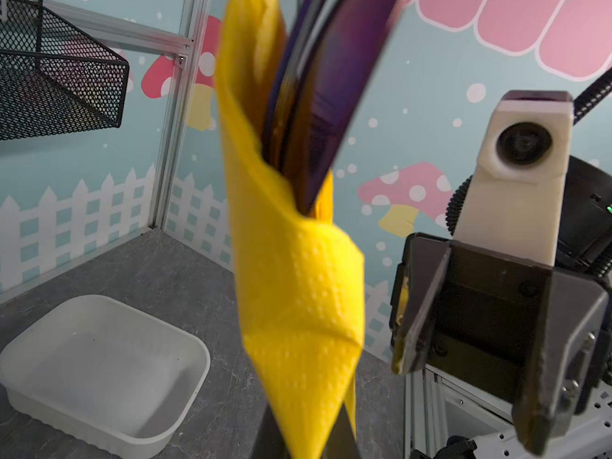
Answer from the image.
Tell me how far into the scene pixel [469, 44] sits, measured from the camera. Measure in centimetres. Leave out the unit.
52.4
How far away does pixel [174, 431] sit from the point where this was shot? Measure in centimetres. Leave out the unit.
42.0
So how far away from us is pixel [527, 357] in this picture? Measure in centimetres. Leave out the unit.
14.6
